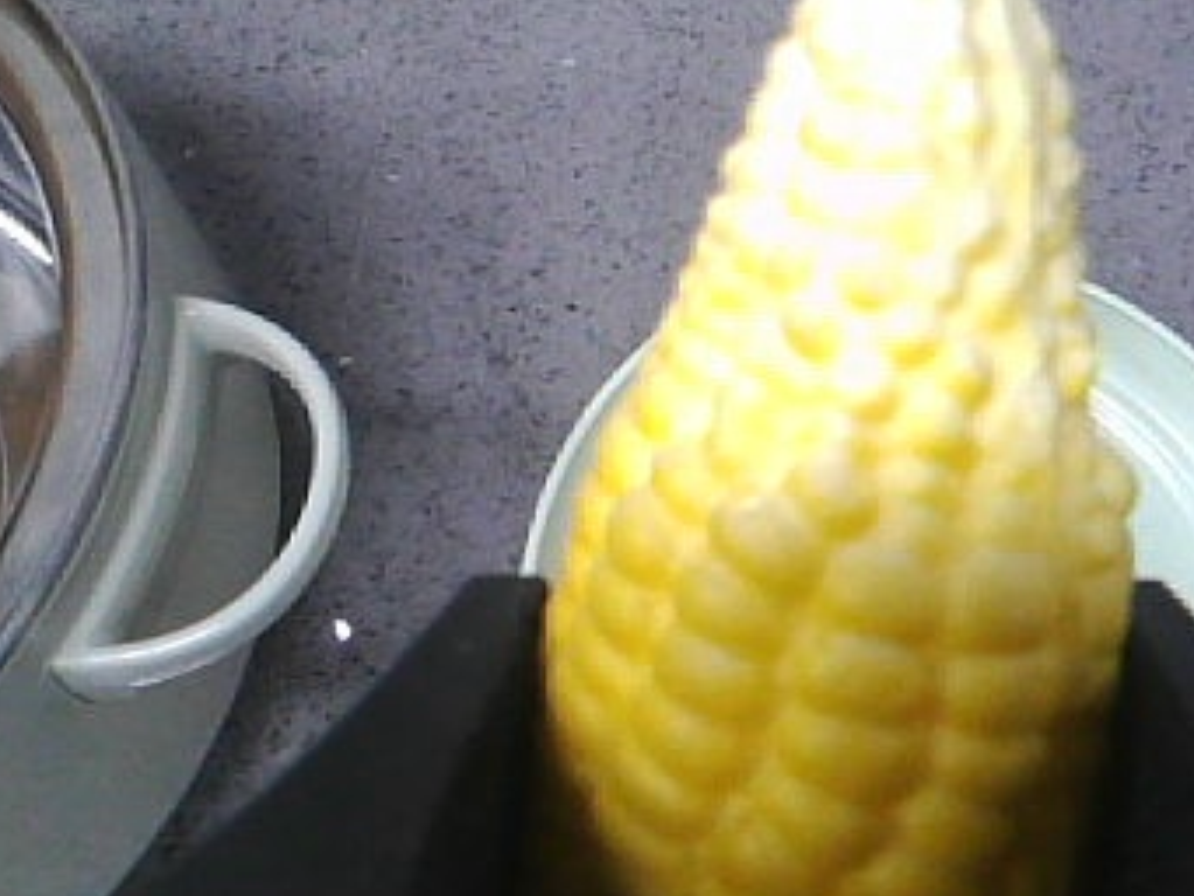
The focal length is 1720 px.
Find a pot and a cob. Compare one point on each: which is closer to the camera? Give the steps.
Pot: at (1, 558), depth ≈ 29.1 cm
Cob: at (835, 628), depth ≈ 9.4 cm
Comparison: 9.4 < 29.1
Closer: cob
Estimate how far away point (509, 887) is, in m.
0.10
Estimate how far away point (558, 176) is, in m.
0.46
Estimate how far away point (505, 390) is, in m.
0.44
